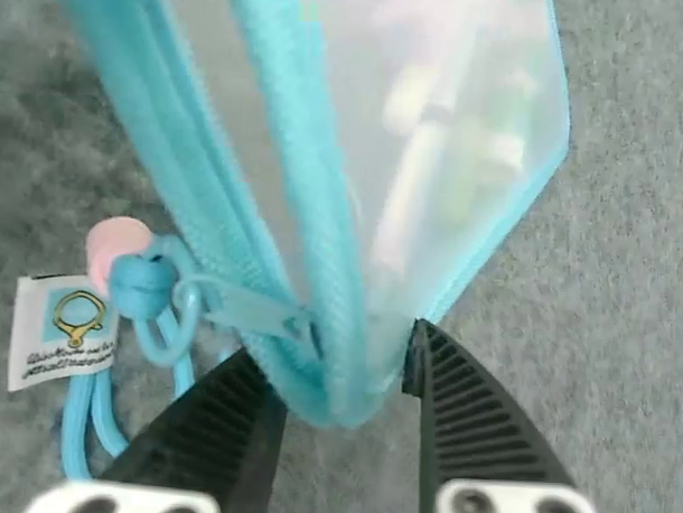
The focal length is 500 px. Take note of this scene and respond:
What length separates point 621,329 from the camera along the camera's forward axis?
273 millimetres

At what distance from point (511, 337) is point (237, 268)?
173 millimetres

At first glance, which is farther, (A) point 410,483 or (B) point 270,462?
(A) point 410,483

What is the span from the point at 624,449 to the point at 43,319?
285 millimetres

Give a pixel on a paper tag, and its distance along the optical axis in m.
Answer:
[58, 327], 0.148 m

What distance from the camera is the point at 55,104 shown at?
0.148 m

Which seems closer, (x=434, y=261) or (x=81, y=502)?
(x=81, y=502)

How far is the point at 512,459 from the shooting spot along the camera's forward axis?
84mm

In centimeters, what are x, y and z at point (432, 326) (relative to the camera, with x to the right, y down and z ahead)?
(2.4, 1.8, 13.1)

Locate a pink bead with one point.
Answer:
[117, 246]

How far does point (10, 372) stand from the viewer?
143 millimetres

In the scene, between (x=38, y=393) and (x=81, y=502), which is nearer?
(x=81, y=502)

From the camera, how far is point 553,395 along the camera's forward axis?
0.818 feet

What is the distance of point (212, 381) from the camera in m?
0.103

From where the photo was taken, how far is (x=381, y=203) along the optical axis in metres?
0.161

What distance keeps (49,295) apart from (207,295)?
0.075 m

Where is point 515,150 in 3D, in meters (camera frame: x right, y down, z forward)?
(0.069, -0.042, 0.197)

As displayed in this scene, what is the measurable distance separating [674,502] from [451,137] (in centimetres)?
27.5

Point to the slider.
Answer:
(269, 315)

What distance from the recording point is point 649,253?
283 millimetres
